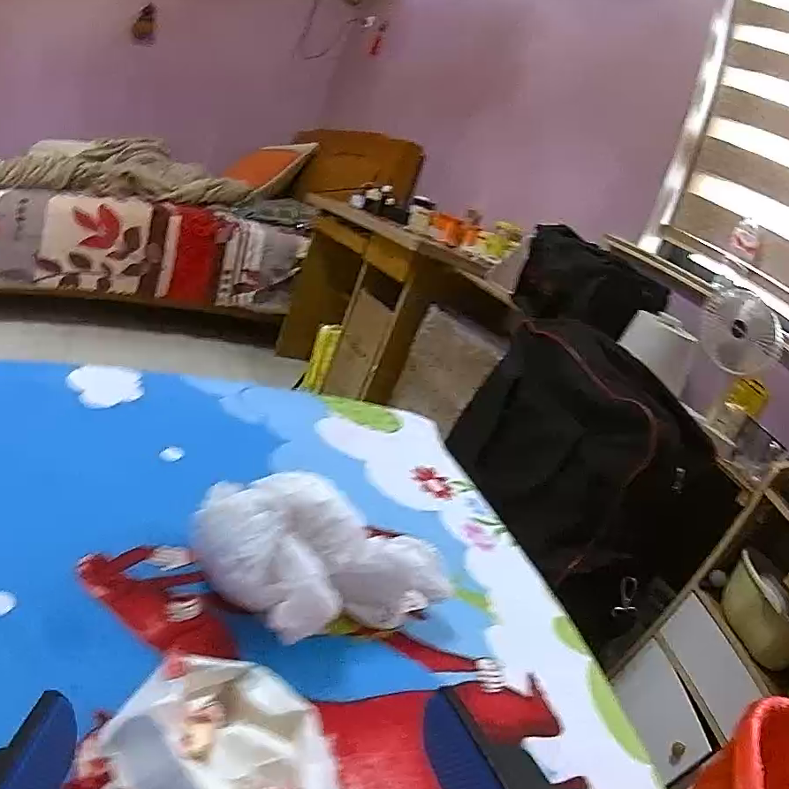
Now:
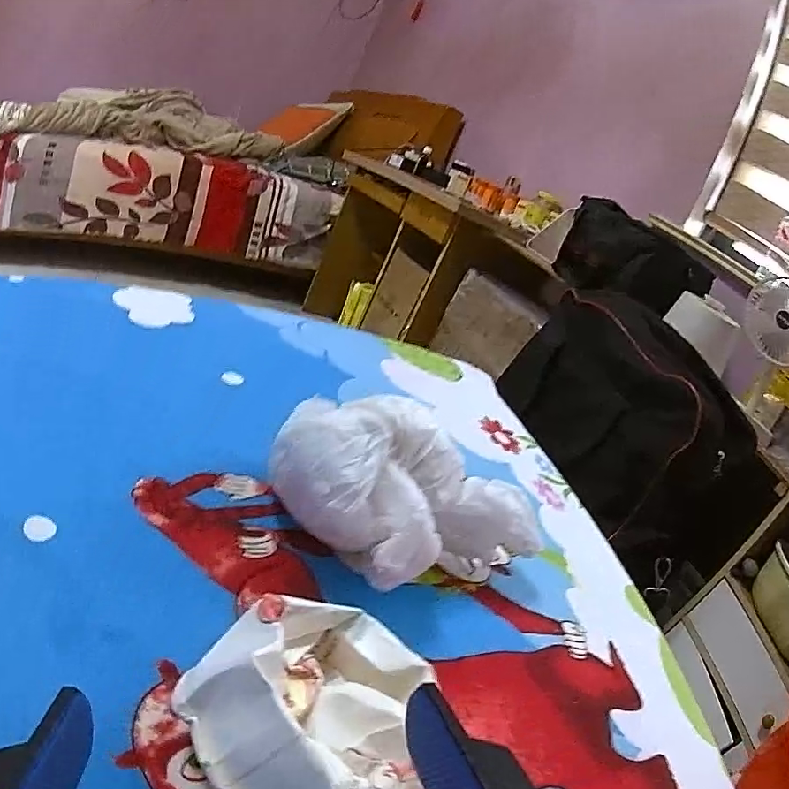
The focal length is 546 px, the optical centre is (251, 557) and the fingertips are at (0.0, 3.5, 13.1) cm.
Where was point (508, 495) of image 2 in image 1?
[411, 550]
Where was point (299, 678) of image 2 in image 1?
[201, 721]
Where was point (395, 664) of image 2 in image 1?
[279, 710]
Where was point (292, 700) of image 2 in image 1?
[193, 740]
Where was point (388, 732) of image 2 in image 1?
[273, 764]
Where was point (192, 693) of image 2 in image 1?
[112, 735]
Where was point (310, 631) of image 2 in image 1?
[211, 683]
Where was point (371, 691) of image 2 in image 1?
[260, 731]
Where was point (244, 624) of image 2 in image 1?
[155, 680]
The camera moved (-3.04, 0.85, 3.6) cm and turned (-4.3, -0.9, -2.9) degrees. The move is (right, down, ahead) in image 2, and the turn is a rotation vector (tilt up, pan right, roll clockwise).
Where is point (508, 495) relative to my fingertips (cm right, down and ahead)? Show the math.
Same point in image 1: (411, 550)
Lens distortion: too large to triangulate
Depth ≈ 21.9 cm
Right of the camera ≈ 11.2 cm
Down from the camera ≈ -2.7 cm
From the fingertips = (right, down, depth) - fingertips = (11.2, -2.7, 21.9) - (0.0, 3.5, 13.1) = (11.2, -6.2, 8.8) cm
Between the fingers? no
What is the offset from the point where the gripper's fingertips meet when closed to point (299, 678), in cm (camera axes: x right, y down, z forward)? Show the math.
Same point in image 1: (201, 721)
Lens distortion: small
Corrected for the turn = (201, 721) rotated by (4.3, 0.9, 2.9) degrees = (203, 675)
Shift in x = 203 - 299 = -96 px
Pixels from centre = 203 - 251 = -48 px
Depth = (focal length · move right - pixels from centre · move ahead) / shift = (546 · (-3.04) - (-48) · 3.6) / (-96) = (-1659.84 - (-172.8)) / (-96) = -1487.04 / (-96) = 15.5 cm
Right of the camera = (x - centre x) · depth / focal length = (299 - 251) · 15.5 / 546 = 1.4 cm
Down from the camera = (y - centre y) · depth / focal length = (678 - 557) · 15.5 / 546 = 3.4 cm
From the fingertips = (right, down, depth) - fingertips = (1.4, 3.4, 15.5) - (0.0, 3.5, 13.1) = (1.4, -0.1, 2.4) cm
Between the fingers? no
